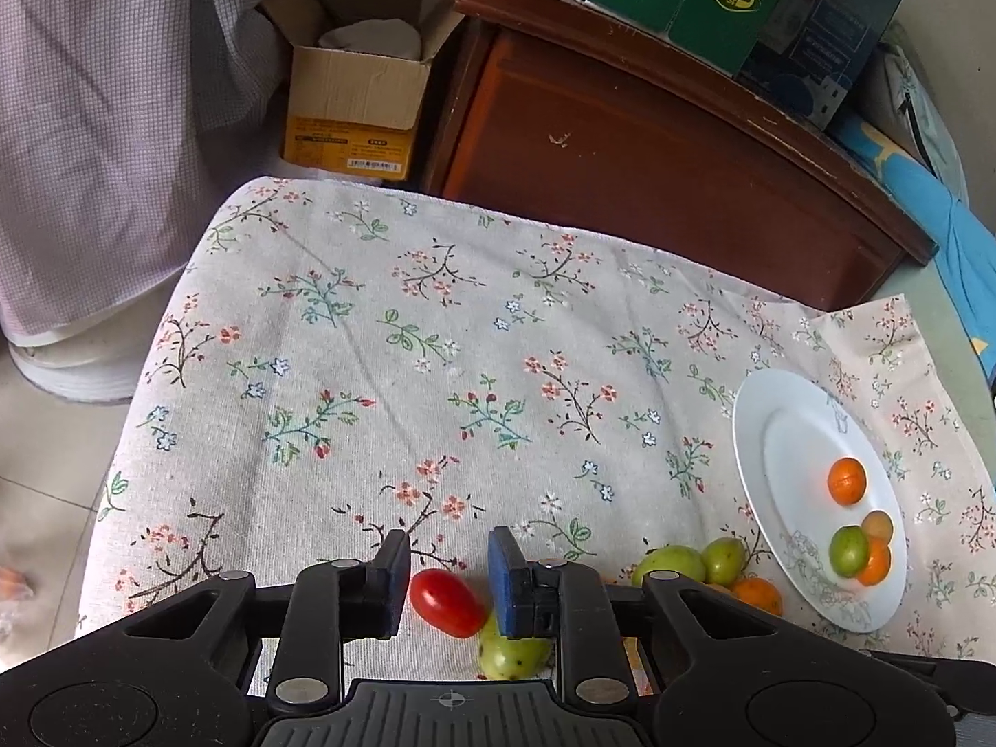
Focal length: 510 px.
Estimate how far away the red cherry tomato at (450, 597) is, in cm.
18.5
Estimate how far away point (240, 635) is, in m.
0.08
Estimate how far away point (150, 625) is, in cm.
7.2
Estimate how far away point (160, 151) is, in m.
0.33
